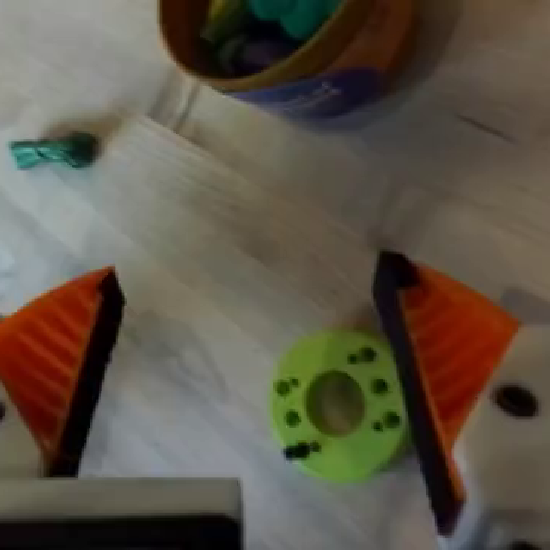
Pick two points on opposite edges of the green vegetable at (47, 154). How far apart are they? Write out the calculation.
Actual size ≈ 8.0 cm
Edge pixels: (15, 159), (98, 147)
Size in the image = √((98 - 15)² + (159 - 147)²) = 84 px
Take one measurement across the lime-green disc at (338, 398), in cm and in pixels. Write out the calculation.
Actual size ≈ 8.7 cm
Edge pixels: (334, 332), (343, 480)
Size in the image = √((343 - 334)² + (480 - 332)²) = 148 px
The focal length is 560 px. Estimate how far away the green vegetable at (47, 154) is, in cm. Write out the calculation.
Depth = focal length × actual size / size in the image = 560 × 8.0 / 84 = 53.3 cm
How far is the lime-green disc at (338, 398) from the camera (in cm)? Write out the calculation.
Depth = focal length × actual size / size in the image = 560 × 8.7 / 148 = 32.9 cm
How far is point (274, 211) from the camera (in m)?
0.41
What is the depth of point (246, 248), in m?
0.41
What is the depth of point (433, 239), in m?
0.35
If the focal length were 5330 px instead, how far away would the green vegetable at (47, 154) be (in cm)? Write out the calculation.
Depth = focal length × actual size / size in the image = 5330 × 8.0 / 84 = 507.6 cm
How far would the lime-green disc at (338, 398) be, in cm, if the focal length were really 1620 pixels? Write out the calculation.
Depth = focal length × actual size / size in the image = 1620 × 8.7 / 148 = 95.2 cm
